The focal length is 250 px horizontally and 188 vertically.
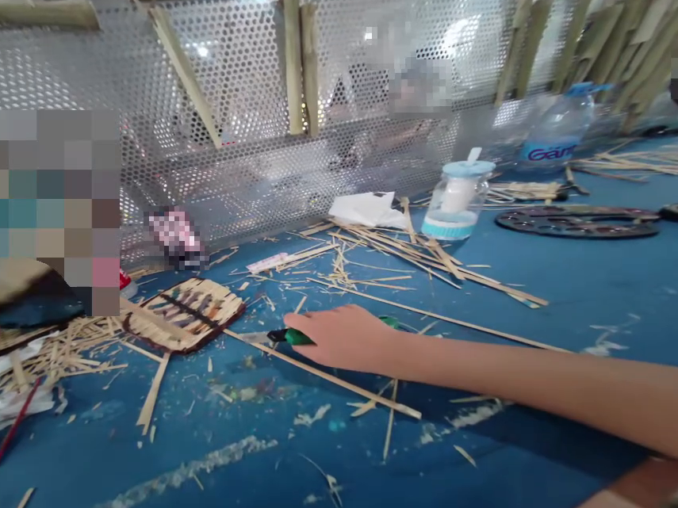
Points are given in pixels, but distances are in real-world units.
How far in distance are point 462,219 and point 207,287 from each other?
48.5 cm

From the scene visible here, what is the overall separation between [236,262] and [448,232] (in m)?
0.42

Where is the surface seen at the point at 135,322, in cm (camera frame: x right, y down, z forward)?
(-31.3, 14.3, 32.4)

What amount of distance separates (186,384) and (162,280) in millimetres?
281

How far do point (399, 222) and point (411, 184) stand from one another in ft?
0.84

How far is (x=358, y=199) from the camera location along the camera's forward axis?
23.30 inches

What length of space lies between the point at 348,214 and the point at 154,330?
1.577 ft

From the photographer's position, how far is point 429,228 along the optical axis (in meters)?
0.56

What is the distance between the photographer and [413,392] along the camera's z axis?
26.9 cm

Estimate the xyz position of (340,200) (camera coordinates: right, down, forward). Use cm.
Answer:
(0.0, -16.1, 59.2)

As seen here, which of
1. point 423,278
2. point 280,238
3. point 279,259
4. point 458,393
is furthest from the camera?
point 280,238

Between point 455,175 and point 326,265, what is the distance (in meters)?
0.28

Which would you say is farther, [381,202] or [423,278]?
[381,202]

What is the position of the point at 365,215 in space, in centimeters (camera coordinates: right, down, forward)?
(5.4, -11.0, 58.9)

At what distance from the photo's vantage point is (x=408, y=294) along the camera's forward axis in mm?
399

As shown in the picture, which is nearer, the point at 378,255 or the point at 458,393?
the point at 458,393

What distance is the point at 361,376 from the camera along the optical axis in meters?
0.28

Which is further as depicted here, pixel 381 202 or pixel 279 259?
pixel 381 202

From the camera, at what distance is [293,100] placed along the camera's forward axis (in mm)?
429

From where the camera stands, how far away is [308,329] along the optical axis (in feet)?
0.91

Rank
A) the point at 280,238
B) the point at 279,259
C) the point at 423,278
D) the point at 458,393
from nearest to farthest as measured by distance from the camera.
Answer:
the point at 458,393, the point at 423,278, the point at 279,259, the point at 280,238

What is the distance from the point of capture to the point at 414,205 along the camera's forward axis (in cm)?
70.6

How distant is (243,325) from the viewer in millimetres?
334
